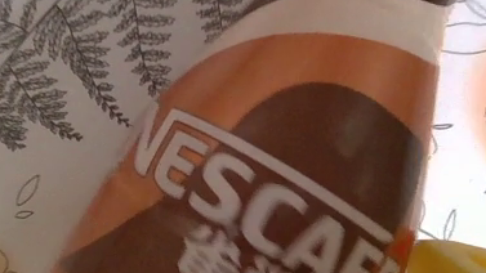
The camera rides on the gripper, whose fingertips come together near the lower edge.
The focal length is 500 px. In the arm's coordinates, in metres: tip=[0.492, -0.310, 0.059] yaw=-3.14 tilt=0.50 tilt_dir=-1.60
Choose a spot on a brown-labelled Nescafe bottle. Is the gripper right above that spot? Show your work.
Brown-labelled Nescafe bottle: pixel (299, 159)
Where the gripper would land: (184, 265)
Offset right in the picture ≈ 0.017 m
Offset up in the picture ≈ 0.022 m
Picture right, in the arm's axes = (cos(yaw), sin(yaw)) = (cos(-3.14), sin(-3.14)) = (-1.000, -0.002)
Picture up, in the arm's axes = (-sin(yaw), cos(yaw)) = (0.002, -1.000)
Move = offset right × picture right + offset up × picture up = 0.017 × (-1.000, -0.002) + 0.022 × (0.002, -1.000) = (-0.017, -0.022) m
Target = tip + move = (0.492, -0.310) + (-0.017, -0.022) = (0.475, -0.332) m
Length of the move = √((-0.017)² + (-0.022)²) = 0.028 m
Lined up (within 0.02 m)? 0.028 ≥ 0.02, so no
